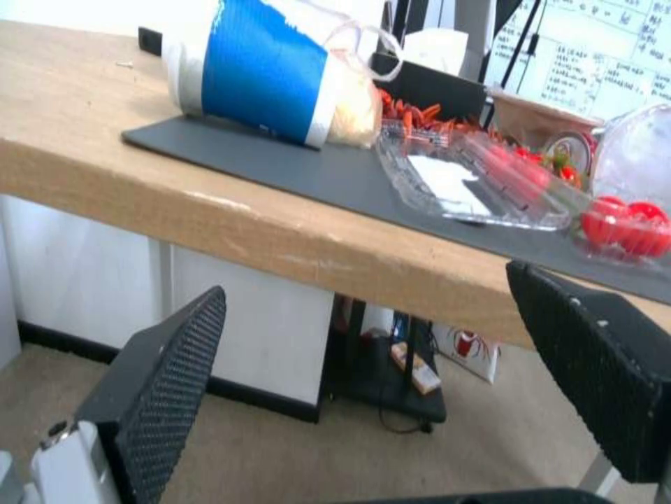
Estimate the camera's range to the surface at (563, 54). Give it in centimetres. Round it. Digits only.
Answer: 226
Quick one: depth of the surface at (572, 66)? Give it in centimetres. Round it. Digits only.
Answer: 228
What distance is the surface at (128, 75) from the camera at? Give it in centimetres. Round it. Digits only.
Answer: 35
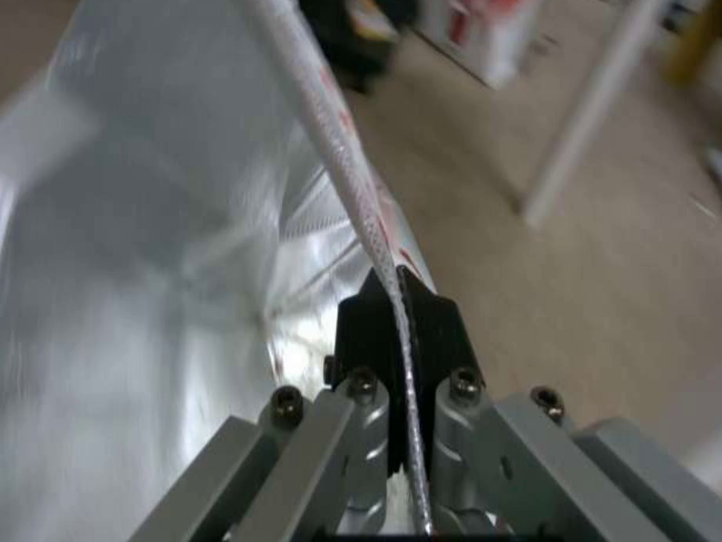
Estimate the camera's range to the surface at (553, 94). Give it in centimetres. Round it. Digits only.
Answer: 120
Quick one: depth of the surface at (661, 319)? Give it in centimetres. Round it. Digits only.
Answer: 72
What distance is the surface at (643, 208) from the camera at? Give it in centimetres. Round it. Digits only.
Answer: 94
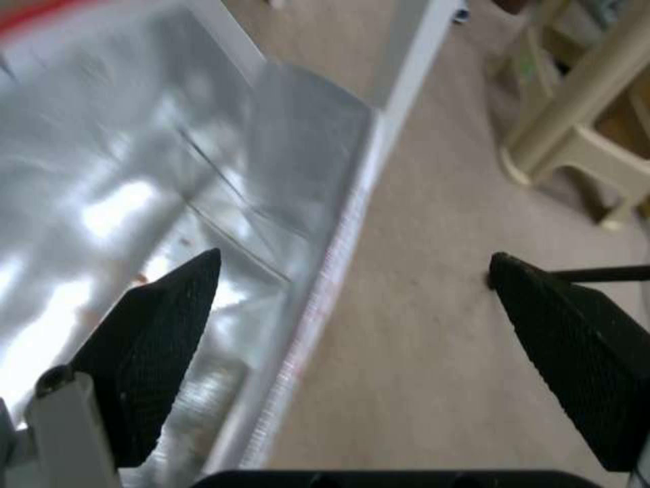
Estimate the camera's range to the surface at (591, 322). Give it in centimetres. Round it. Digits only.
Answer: 8
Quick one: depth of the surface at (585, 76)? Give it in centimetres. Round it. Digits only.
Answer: 67
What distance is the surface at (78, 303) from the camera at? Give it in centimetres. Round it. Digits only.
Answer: 39
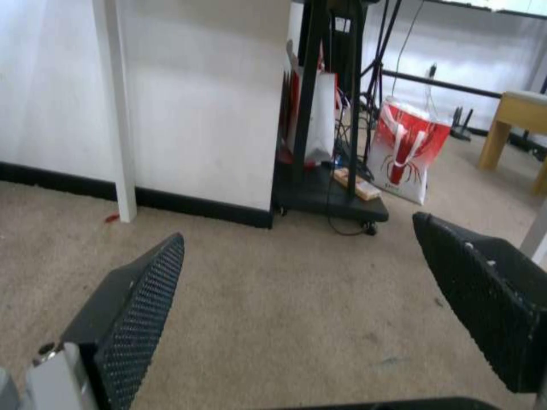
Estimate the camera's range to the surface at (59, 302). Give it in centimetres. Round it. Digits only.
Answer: 59
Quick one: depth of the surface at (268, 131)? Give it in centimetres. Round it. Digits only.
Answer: 82
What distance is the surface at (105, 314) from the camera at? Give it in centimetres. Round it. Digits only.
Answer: 8
